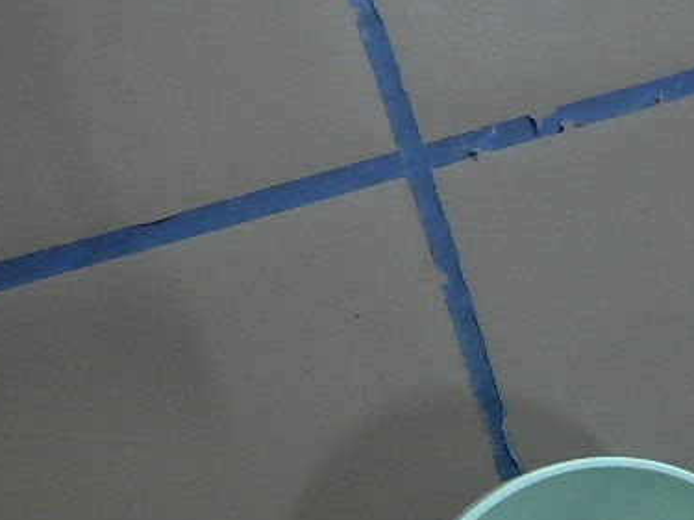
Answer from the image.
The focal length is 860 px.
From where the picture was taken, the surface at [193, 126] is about 315 millimetres away.
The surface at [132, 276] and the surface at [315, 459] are 91 millimetres apart.
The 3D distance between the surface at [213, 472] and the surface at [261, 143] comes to 118 millimetres.
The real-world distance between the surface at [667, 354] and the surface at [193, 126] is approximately 195 millimetres.
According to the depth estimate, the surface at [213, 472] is 303 millimetres from the camera.
